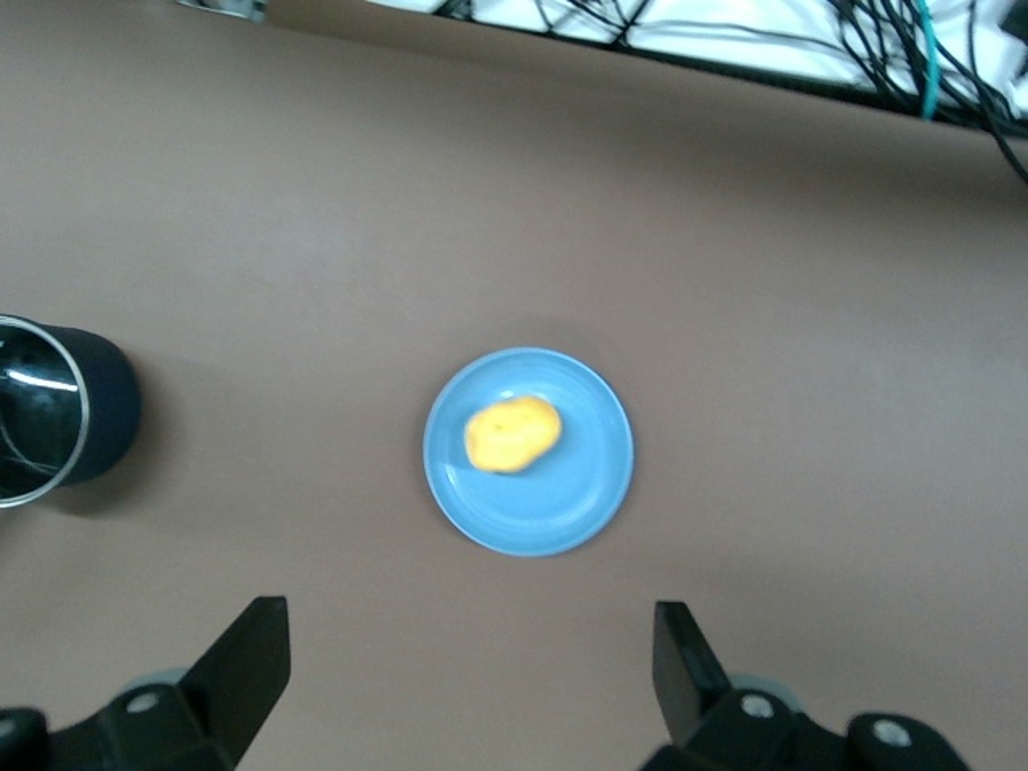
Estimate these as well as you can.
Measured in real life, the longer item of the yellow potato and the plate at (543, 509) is the plate.
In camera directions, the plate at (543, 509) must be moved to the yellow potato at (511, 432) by 31 mm to the left, 79 mm up and 45 mm back.
